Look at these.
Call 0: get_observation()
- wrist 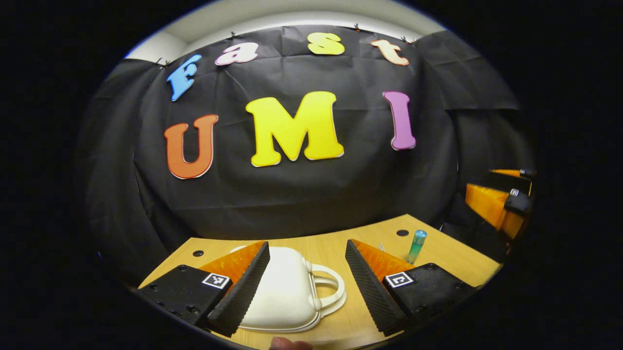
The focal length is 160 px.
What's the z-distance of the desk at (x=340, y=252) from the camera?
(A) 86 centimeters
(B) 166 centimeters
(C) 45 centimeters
(C) 45 centimeters
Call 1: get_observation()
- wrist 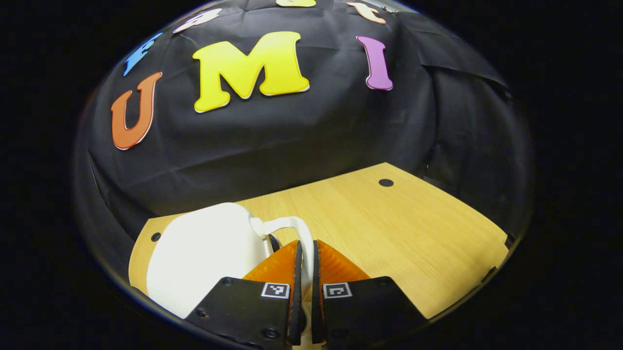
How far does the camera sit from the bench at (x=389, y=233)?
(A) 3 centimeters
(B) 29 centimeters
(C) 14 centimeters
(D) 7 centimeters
(B) 29 centimeters
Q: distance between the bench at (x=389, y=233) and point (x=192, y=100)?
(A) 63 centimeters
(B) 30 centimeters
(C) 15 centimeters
(A) 63 centimeters
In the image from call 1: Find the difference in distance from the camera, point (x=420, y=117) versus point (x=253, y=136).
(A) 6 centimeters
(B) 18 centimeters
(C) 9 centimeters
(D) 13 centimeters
(B) 18 centimeters
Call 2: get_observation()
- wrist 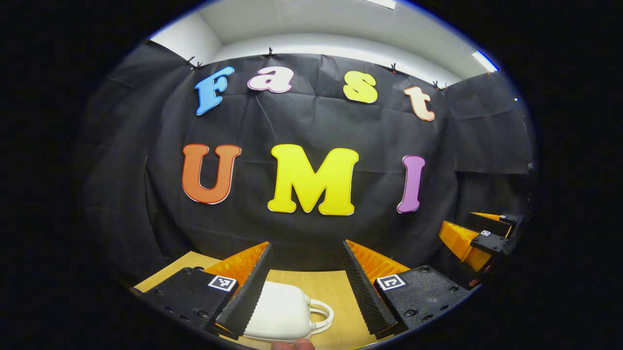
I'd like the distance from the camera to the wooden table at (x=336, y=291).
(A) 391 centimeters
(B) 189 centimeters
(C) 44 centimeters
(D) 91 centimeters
(C) 44 centimeters
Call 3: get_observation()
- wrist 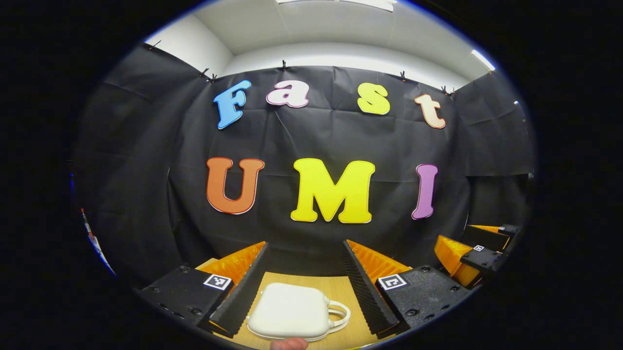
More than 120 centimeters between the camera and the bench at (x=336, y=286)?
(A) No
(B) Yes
(A) No
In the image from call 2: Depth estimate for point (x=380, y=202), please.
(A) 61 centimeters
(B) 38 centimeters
(A) 61 centimeters
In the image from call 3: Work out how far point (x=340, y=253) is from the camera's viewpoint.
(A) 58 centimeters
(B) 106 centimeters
(A) 58 centimeters
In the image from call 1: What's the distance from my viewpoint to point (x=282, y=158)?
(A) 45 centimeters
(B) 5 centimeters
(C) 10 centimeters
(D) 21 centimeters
(A) 45 centimeters
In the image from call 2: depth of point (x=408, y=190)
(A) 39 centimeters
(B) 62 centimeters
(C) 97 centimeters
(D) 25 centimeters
(B) 62 centimeters
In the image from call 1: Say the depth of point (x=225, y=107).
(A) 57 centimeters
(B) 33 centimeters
(B) 33 centimeters
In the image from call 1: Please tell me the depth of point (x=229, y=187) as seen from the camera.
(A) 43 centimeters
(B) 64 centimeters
(A) 43 centimeters
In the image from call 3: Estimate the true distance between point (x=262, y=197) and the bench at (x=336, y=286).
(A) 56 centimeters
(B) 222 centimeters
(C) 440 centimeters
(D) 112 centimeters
(A) 56 centimeters
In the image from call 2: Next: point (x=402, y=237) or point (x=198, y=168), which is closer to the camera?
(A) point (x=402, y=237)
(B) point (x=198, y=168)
(B) point (x=198, y=168)
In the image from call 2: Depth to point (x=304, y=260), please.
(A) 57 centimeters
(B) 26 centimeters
(A) 57 centimeters
